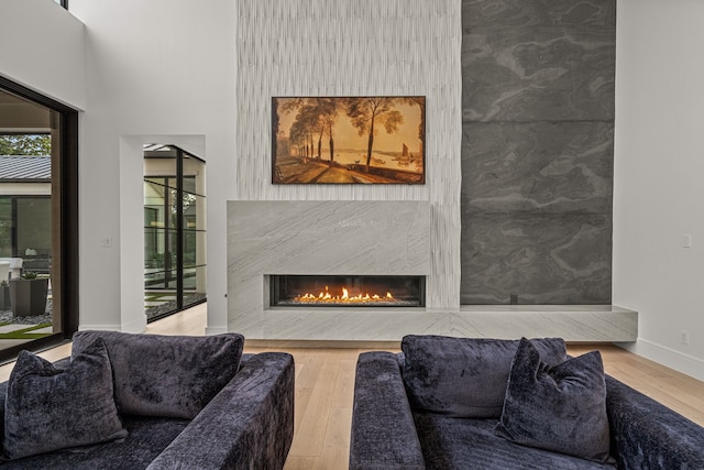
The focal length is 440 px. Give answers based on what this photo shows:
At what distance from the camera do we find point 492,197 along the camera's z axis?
474 centimetres

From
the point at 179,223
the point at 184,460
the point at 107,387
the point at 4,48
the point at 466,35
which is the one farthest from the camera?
the point at 179,223

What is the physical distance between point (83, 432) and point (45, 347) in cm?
360

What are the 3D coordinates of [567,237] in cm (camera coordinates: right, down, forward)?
(229, 2, 471)

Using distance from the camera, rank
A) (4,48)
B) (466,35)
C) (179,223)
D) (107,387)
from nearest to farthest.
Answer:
(107,387), (4,48), (466,35), (179,223)

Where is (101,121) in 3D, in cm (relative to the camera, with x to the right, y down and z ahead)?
(-274, -124, 485)

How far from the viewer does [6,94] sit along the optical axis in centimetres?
399

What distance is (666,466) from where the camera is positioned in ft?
4.34

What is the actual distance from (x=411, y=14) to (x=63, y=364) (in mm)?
4354

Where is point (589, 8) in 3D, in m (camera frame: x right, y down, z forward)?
(2.50, -2.39, 4.67)

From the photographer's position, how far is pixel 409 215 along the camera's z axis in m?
4.46

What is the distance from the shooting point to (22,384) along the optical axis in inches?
61.1

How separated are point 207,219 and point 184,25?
2.13m

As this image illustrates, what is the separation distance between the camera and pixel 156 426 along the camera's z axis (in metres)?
1.73

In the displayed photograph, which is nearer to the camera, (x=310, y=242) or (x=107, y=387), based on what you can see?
(x=107, y=387)

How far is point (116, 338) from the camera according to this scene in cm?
193

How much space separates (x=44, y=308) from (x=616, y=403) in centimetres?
503

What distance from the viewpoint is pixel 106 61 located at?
4.84 m

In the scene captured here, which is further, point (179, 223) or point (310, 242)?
point (179, 223)

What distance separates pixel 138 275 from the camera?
17.0 ft

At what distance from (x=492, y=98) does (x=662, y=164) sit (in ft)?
5.60

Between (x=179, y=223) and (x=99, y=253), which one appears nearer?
(x=99, y=253)

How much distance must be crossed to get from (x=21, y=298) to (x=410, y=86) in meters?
4.35
